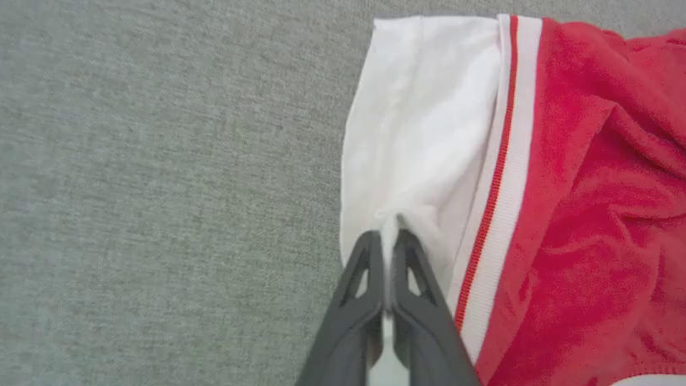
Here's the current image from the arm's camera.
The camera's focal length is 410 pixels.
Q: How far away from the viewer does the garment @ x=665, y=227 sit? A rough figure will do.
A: Maybe 0.16 metres.
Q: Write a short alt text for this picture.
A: Gripper fingers at the white part of a red and white garment on a grey surface.
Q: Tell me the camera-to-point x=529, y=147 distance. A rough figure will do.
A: Its depth is about 0.15 metres.
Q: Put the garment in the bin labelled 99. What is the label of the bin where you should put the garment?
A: The garment should go in the bin labelled 99.
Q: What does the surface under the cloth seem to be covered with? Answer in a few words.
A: Woven grey fabric
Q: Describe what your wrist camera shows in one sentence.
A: A dark two-fingered gripper is at a white piece of cloth joined to a crumpled red garment with white and red striped trim, lying on a grey surface.
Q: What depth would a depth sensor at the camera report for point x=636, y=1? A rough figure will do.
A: Close to 0.22 metres.
